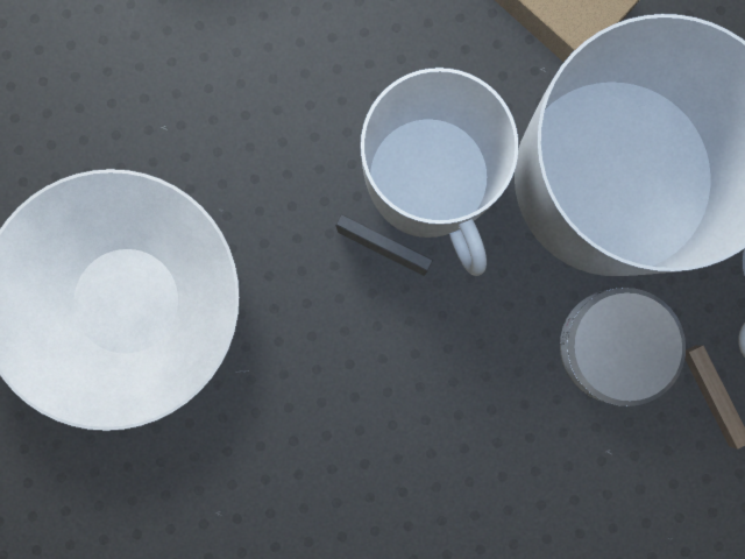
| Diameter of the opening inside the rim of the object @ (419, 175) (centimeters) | 9.6 centimetres |
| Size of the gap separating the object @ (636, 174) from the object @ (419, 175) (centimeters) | 1.1 centimetres |
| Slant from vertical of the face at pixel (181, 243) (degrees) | 49° |
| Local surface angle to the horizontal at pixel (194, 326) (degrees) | 40° |
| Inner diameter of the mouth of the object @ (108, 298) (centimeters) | 17.9 centimetres |
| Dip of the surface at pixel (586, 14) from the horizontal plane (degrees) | 0° |
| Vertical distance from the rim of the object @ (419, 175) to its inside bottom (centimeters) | 10.7 centimetres |
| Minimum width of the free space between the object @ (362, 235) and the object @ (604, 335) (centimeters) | 11.0 centimetres |
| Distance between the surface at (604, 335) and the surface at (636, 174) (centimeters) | 13.2 centimetres |
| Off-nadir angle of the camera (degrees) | 4° |
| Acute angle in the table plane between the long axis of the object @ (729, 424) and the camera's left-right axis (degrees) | 64° |
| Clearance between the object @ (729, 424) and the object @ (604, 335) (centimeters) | 0.8 centimetres |
